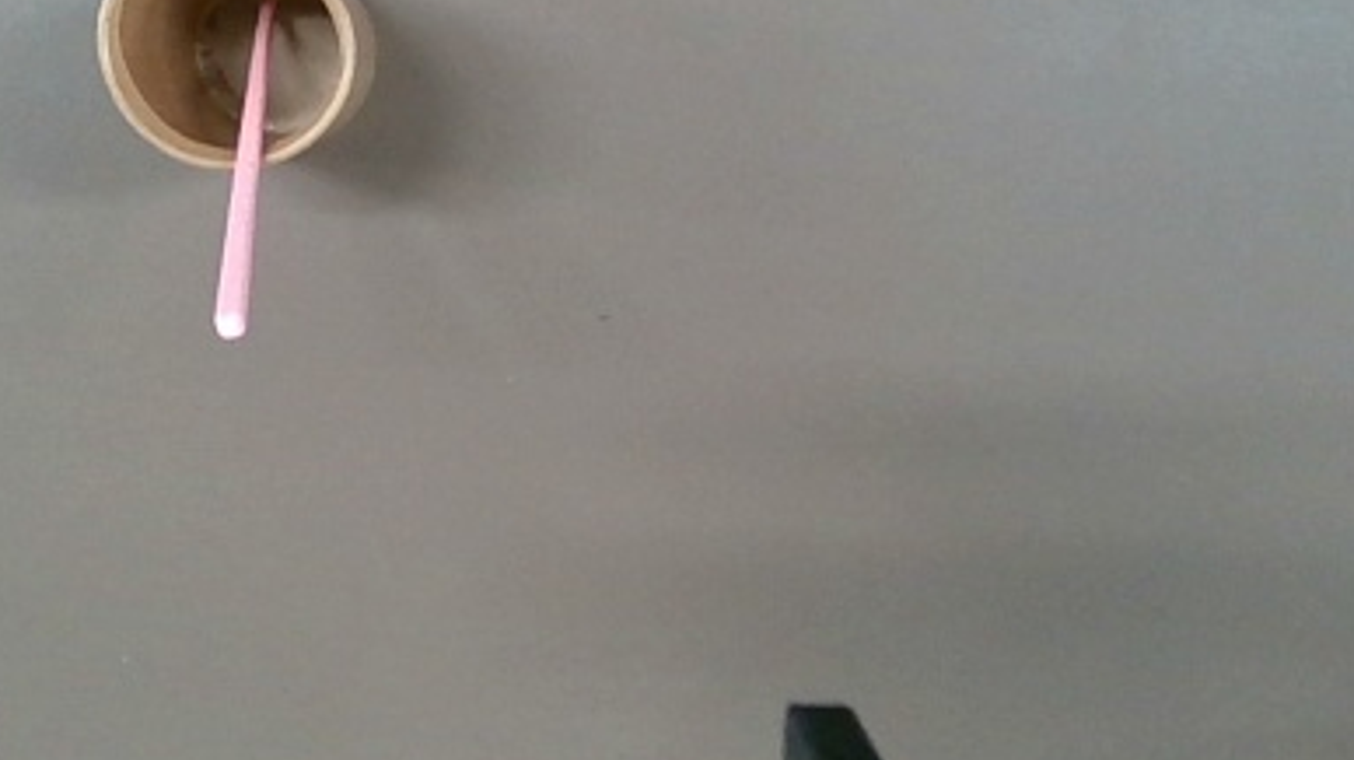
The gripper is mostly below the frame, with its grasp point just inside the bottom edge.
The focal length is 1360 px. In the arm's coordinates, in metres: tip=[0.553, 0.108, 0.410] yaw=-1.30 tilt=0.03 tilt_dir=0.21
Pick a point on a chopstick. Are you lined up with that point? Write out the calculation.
Chopstick: pixel (250, 183)
Where the gripper would land: (452, 300)
Error right in the image ≈ -0.055 m
Error up in the image ≈ 0.057 m
Image right, in the arm's axes = (cos(yaw), sin(yaw)) = (cos(-1.30), sin(-1.30)) = (0.267, -0.964)
Image up, in the arm's axes = (-sin(yaw), cos(yaw)) = (0.964, 0.267)
Move = error right · image right + error up · image up = -0.055 · (0.267, -0.964) + 0.057 · (0.964, 0.267) = (0.040, 0.068) m
New position = tip + move = (0.553, 0.108) + (0.040, 0.068) = (0.593, 0.176) m
Distance to move = √(0.040² + 0.068²) = 0.079 m
Lined up (within 0.02 m)? 0.079 ≥ 0.02, so no
